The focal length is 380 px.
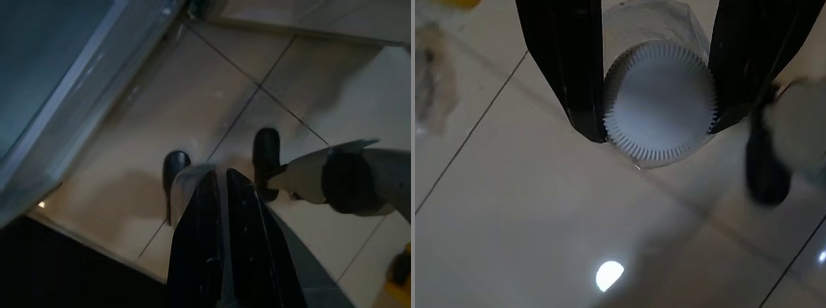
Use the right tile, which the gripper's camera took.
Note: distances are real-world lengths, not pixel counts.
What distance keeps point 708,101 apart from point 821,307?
25.48 inches

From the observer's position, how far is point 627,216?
25.65 inches

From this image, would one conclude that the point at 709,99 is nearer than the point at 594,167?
Yes

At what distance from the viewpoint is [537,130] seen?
69.0 centimetres

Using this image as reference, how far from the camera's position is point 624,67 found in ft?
0.29

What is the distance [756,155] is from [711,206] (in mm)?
112

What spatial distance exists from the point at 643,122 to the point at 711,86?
0.02 metres

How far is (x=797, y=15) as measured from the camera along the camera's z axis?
0.07 meters

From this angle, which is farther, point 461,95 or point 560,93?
point 461,95

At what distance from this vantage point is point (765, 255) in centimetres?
61.5

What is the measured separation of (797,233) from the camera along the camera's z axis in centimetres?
61.2

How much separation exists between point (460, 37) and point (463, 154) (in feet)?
0.73

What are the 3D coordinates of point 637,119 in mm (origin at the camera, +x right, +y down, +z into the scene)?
(4, -8, 88)

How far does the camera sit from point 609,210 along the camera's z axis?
0.66m

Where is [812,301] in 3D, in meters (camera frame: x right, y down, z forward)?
(0.314, 0.241, 0.597)

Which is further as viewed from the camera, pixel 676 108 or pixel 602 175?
pixel 602 175

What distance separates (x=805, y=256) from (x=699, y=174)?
0.22 m

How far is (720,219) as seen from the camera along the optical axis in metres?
0.63

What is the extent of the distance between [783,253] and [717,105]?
602 mm

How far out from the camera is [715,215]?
0.63m

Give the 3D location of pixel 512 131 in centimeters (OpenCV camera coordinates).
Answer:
(-19.8, -4.1, 69.6)
